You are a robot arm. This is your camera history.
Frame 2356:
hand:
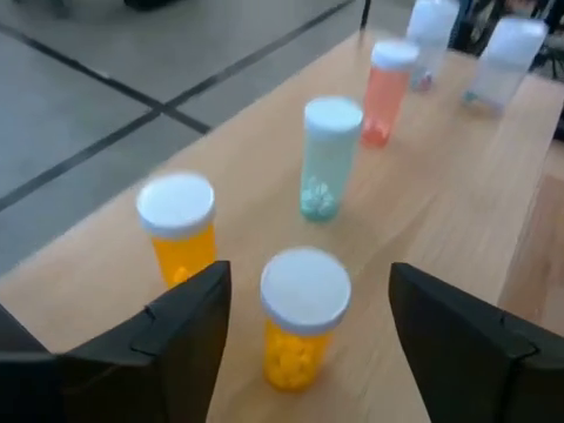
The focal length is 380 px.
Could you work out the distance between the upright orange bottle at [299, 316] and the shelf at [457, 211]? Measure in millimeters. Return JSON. {"result_mm": 155}
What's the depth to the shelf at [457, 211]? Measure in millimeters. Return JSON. {"result_mm": 222}
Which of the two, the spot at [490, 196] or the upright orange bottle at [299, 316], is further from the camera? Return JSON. {"result": "spot at [490, 196]"}
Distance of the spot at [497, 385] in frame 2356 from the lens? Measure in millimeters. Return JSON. {"result_mm": 63}
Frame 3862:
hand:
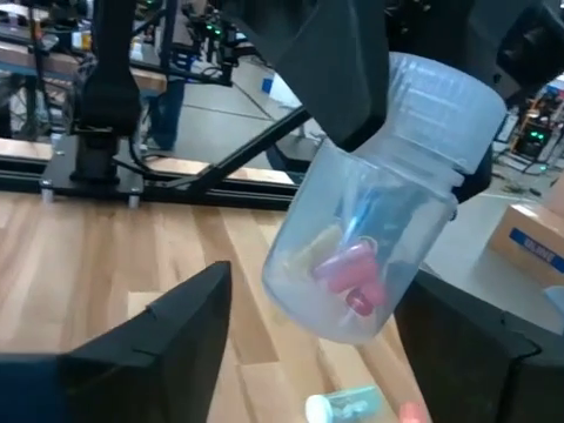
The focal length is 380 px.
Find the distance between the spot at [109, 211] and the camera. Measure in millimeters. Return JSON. {"result_mm": 517}
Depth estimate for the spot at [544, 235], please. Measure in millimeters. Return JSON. {"result_mm": 2838}
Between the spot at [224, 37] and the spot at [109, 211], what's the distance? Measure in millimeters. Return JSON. {"result_mm": 1297}
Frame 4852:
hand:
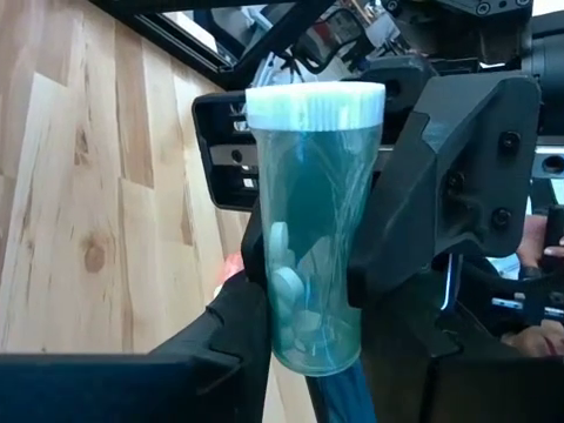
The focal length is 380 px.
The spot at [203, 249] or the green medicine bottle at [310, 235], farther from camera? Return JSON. {"result": "spot at [203, 249]"}
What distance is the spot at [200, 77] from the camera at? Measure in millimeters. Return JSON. {"result_mm": 680}
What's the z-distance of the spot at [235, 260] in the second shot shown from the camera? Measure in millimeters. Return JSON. {"result_mm": 491}
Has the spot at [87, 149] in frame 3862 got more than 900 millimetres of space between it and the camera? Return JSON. {"result": false}
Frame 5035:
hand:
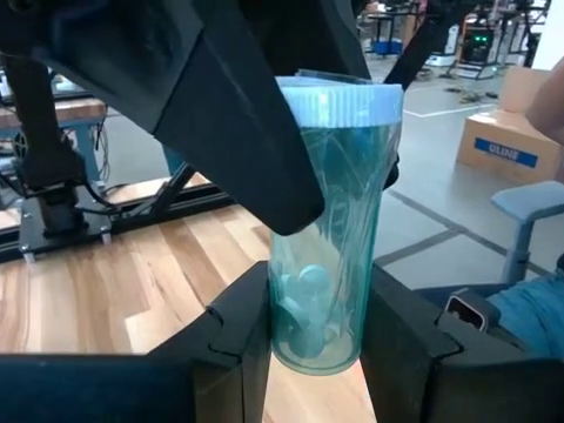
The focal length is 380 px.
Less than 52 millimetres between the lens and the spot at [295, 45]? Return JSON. {"result": false}
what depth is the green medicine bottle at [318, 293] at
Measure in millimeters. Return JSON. {"result_mm": 85}
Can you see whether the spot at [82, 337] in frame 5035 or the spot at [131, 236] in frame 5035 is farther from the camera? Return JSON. {"result": "spot at [131, 236] in frame 5035"}
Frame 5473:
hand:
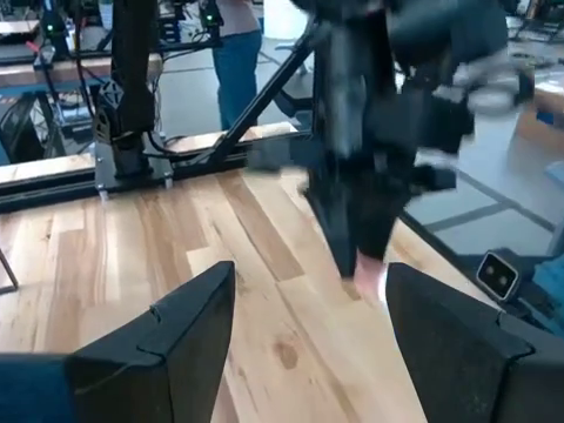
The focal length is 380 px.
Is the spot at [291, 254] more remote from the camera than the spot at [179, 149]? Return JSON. {"result": false}
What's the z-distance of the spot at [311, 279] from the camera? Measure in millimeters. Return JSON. {"result_mm": 479}
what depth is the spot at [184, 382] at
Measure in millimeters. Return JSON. {"result_mm": 64}
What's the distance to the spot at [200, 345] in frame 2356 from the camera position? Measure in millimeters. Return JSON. {"result_mm": 75}
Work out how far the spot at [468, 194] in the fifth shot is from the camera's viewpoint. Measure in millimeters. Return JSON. {"result_mm": 2396}
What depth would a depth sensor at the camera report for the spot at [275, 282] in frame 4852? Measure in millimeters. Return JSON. {"result_mm": 88}
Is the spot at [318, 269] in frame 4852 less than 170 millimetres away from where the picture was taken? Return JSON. {"result": true}
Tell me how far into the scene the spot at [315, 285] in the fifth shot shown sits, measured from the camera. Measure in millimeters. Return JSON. {"result_mm": 469}
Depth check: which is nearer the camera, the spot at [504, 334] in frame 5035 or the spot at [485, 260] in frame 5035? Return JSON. {"result": "spot at [504, 334] in frame 5035"}
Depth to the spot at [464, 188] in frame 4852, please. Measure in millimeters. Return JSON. {"result_mm": 118}
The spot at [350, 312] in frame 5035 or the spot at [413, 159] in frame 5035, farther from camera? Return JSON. {"result": "spot at [413, 159] in frame 5035"}
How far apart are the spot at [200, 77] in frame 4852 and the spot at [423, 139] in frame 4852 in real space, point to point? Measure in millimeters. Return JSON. {"result_mm": 648}
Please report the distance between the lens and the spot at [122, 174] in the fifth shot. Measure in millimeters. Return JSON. {"result_mm": 656}
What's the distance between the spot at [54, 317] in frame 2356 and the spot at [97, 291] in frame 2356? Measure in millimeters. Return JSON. {"result_mm": 20}
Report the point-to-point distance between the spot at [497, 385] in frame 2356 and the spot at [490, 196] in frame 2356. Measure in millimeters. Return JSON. {"result_mm": 197}
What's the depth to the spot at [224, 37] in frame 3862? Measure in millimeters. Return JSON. {"result_mm": 1592}
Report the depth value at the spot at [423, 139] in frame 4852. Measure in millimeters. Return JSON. {"result_mm": 99}
